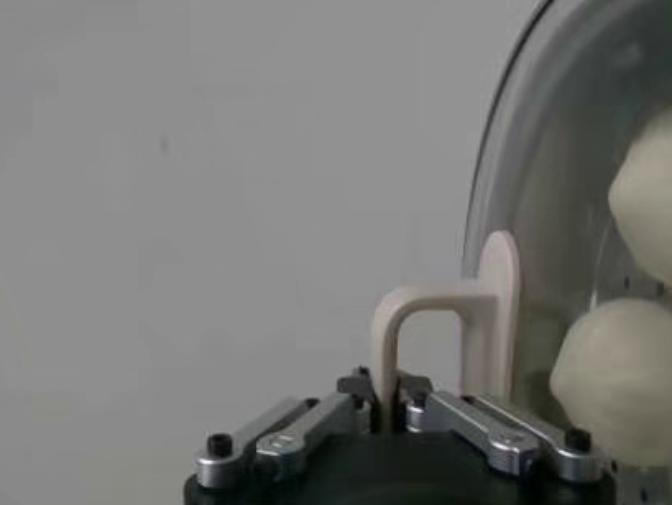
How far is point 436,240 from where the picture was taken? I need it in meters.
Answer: Roughly 0.475 m.
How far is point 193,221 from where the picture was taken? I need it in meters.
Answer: Roughly 0.477 m.
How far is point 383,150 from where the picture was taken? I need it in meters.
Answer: Roughly 0.470 m.
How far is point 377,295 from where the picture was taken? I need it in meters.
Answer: Roughly 0.479 m.
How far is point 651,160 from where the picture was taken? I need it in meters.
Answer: Roughly 0.191 m.
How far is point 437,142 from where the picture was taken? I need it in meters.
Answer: Roughly 0.469 m.
